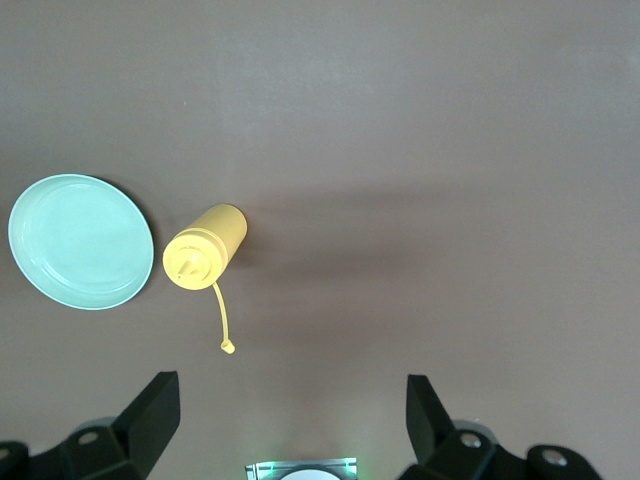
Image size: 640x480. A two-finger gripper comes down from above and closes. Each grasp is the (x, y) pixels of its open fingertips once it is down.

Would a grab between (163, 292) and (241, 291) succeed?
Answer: No

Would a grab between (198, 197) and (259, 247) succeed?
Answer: No

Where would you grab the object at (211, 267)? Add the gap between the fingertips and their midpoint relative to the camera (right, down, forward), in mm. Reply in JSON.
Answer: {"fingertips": [[168, 231], [227, 280]], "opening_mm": 82, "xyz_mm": [-134, 16, 419]}

